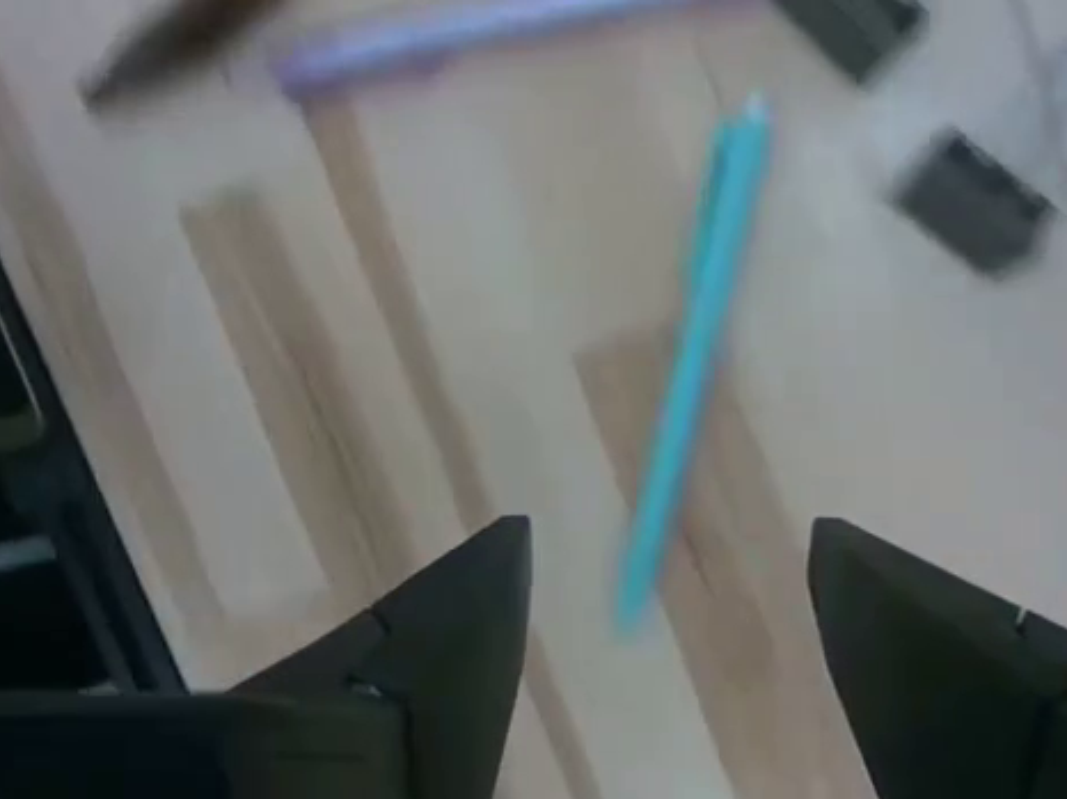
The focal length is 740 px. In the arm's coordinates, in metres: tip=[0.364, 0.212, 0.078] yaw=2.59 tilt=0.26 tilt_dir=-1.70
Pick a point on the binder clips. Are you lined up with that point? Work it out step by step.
Binder clips: pixel (971, 193)
Where the gripper would land: (678, 446)
Offset right in the picture ≈ 0.070 m
Offset up in the picture ≈ 0.063 m
Picture right, in the arm's axes = (cos(yaw), sin(yaw)) = (cos(2.59), sin(2.59)) = (-0.852, 0.524)
Picture up, in the arm's axes = (-sin(yaw), cos(yaw)) = (-0.524, -0.852)
Move = offset right × picture right + offset up × picture up = 0.070 × (-0.852, 0.524) + 0.063 × (-0.524, -0.852) = (-0.093, -0.017) m
New position = tip + move = (0.364, 0.212) + (-0.093, -0.017) = (0.271, 0.195) m
Length of the move = √((-0.093)² + (-0.017)²) = 0.095 m
Lined up (within 0.02 m)? 0.095 ≥ 0.02, so no
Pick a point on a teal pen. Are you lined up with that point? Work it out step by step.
Teal pen: pixel (690, 344)
Where the gripper would land: (678, 446)
Offset right in the picture ≈ 0.003 m
Offset up in the picture ≈ 0.026 m
Picture right, in the arm's axes = (cos(yaw), sin(yaw)) = (cos(2.59), sin(2.59)) = (-0.852, 0.524)
Picture up, in the arm's axes = (-sin(yaw), cos(yaw)) = (-0.524, -0.852)
Move = offset right × picture right + offset up × picture up = 0.003 × (-0.852, 0.524) + 0.026 × (-0.524, -0.852) = (-0.016, -0.021) m
New position = tip + move = (0.364, 0.212) + (-0.016, -0.021) = (0.348, 0.191) m
Length of the move = √((-0.016)² + (-0.021)²) = 0.026 m
Lined up (within 0.02 m)? 0.026 ≥ 0.02, so no
